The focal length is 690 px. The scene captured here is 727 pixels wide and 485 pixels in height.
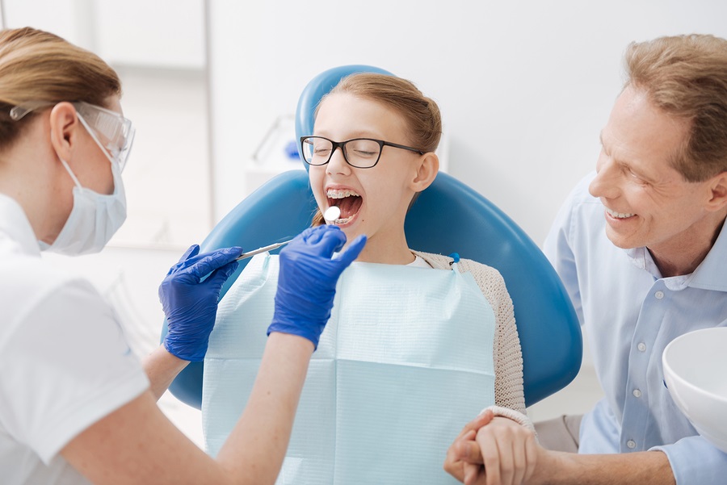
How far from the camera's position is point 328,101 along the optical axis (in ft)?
4.52

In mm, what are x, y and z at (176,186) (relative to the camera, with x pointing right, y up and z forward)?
(-757, 225, 2799)

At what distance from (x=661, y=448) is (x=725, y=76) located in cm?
66

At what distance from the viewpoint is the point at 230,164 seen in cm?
275

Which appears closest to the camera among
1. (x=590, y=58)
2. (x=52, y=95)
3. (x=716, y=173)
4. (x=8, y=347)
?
(x=8, y=347)

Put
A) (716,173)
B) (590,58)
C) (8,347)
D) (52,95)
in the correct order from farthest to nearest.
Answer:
1. (590,58)
2. (716,173)
3. (52,95)
4. (8,347)

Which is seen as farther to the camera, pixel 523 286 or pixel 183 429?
pixel 183 429

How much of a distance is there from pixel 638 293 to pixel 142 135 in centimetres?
201

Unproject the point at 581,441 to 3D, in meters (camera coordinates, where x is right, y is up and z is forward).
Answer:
(0.52, -0.47, 1.64)

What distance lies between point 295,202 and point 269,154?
3.47 ft

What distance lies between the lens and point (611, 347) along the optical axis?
1.50 metres

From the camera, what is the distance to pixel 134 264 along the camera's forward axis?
9.73ft

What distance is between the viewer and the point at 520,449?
1.11 m

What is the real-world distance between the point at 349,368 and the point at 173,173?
1.79m

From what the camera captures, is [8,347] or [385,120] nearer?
[8,347]

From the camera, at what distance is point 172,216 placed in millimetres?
2854

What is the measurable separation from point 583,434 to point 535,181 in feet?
3.81

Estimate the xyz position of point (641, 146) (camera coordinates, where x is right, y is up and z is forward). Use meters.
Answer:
(0.49, 0.17, 1.22)

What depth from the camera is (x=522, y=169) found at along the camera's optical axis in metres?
2.57

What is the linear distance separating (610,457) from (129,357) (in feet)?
2.74

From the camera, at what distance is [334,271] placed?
1049 millimetres

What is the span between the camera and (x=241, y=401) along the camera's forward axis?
48.9 inches

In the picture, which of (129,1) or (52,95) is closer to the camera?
(52,95)
